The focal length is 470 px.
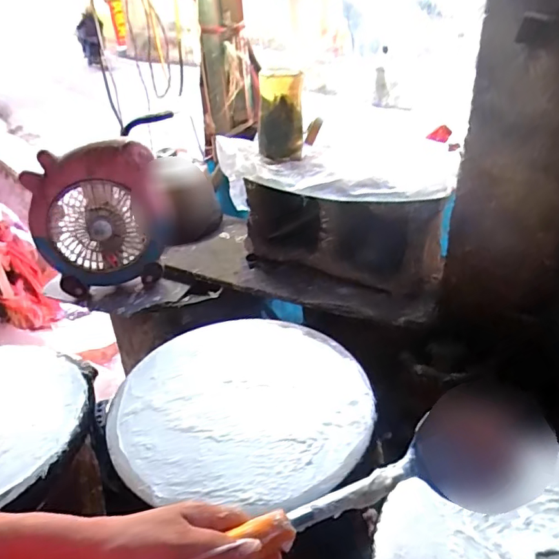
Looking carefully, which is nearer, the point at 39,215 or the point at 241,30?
the point at 39,215

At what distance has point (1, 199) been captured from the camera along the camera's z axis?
2.454 m

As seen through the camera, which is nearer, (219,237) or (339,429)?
(339,429)

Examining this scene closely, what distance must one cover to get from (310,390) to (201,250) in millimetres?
505

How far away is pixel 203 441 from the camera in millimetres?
629

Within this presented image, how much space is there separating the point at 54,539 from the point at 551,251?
2.548 ft

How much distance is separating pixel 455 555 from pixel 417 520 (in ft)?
0.175

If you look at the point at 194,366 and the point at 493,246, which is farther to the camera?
the point at 493,246

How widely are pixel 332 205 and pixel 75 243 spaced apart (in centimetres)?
51.8

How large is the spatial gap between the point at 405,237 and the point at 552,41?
1.193 ft

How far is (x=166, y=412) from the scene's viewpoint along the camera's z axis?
67.7cm

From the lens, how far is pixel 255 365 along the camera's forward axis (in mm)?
734

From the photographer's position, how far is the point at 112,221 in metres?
0.919

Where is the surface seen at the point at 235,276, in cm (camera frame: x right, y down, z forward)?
(-9.4, -0.6, 102.2)

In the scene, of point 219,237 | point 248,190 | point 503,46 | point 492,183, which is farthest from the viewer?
point 219,237

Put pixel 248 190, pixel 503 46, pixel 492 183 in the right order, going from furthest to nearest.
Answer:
pixel 248 190 → pixel 492 183 → pixel 503 46

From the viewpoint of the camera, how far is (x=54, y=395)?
0.735 m

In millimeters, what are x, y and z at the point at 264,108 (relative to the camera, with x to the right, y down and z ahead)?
(-29, -348, 964)

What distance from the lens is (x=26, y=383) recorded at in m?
0.755

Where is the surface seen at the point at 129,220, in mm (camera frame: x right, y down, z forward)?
(-293, -115, 925)

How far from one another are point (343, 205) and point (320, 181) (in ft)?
0.224

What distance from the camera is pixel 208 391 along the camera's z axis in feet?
2.297

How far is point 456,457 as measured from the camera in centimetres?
45.4
